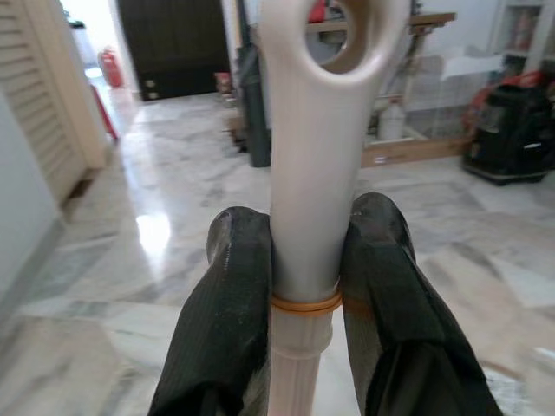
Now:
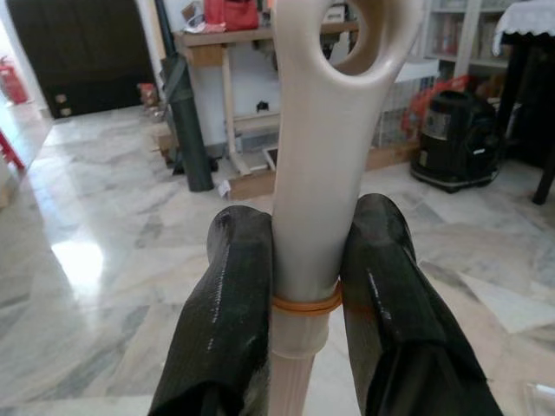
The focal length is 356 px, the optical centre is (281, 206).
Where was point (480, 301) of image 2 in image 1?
[502, 279]
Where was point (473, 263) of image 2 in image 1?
[505, 247]
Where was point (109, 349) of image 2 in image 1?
[175, 276]
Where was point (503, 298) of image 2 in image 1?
[526, 279]
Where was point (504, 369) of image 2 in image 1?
[510, 333]
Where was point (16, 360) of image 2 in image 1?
[108, 274]
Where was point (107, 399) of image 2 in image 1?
[172, 307]
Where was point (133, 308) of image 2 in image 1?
[195, 250]
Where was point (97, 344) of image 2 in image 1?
[166, 271]
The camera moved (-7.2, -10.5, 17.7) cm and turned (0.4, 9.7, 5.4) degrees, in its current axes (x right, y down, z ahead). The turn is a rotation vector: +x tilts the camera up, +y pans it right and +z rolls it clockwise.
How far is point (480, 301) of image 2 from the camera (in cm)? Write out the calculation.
Same point in image 1: (502, 279)
Lens distortion: small
Corrected for the turn = (502, 279) rotated by (-0.4, -9.7, -5.4) degrees = (431, 259)
Parallax in x = 431 − 480 = -49 px
Pixels from centre = 431 − 281 = 150 px
Depth = (focal length × move right − pixels from centre × move ahead) / parallax = (356 × (-7.2) − 150 × 17.7) / (-49) = (-2563.2 − 2655) / (-49) = -5218.2 / (-49) = 106.5 cm
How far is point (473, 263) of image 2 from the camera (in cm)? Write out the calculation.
Same point in image 1: (505, 247)
Lens distortion: small
Corrected for the turn = (505, 247) rotated by (-0.4, -9.7, -5.4) degrees = (431, 229)
Parallax in x = 431 − 473 = -42 px
Pixels from centre = 431 − 281 = 150 px
Depth = (focal length × move right − pixels from centre × move ahead) / parallax = (356 × (-7.2) − 150 × 17.7) / (-42) = (-2563.2 − 2655) / (-42) = -5218.2 / (-42) = 124.2 cm
